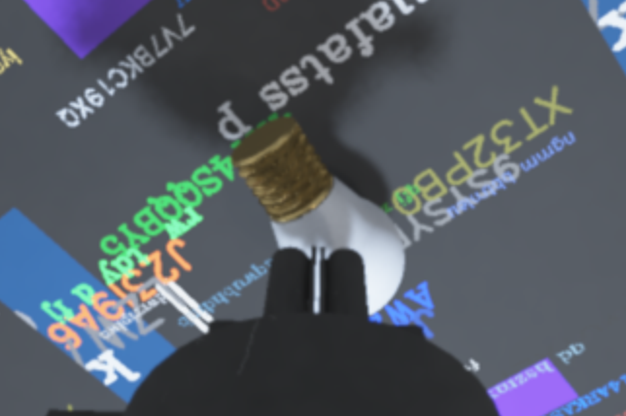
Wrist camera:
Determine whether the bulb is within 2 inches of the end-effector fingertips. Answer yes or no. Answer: yes
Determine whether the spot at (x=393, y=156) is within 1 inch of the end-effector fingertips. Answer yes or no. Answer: no
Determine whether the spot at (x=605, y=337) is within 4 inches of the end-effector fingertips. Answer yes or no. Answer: no
